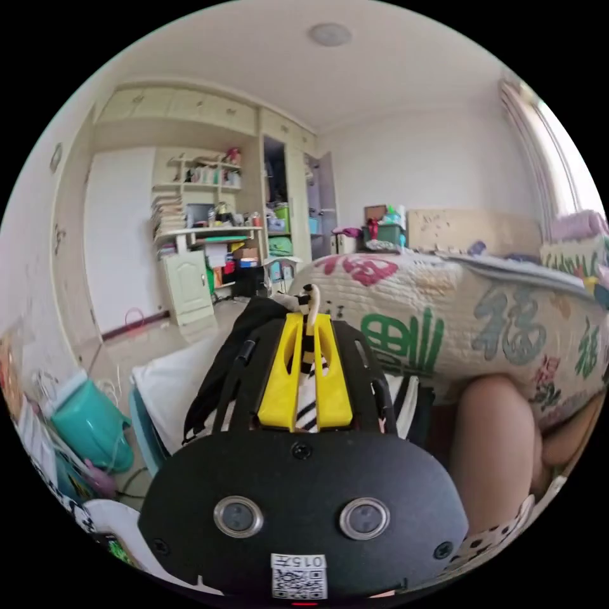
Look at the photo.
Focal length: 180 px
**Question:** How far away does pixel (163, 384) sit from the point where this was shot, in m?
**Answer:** 0.239 m

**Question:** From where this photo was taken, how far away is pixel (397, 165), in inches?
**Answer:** 76.3 in

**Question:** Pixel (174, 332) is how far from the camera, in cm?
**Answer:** 144.3 cm

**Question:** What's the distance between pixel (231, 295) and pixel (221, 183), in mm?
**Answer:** 1557 mm

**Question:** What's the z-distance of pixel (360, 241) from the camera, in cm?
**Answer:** 245.6 cm

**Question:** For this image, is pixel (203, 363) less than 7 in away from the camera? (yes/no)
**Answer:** no

